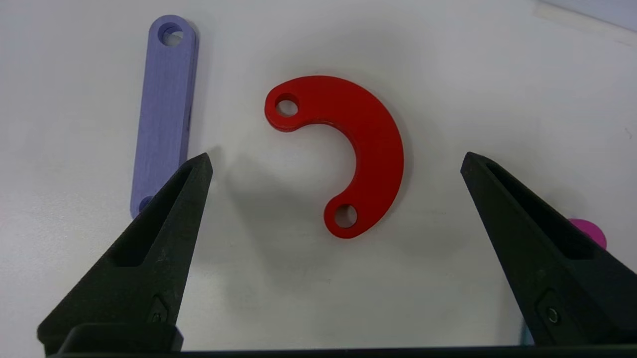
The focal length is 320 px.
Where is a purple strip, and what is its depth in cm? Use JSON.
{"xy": [164, 109], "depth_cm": 12.9}
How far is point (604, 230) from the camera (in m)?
0.136
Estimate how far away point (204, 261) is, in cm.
13.3
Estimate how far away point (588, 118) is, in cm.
14.0
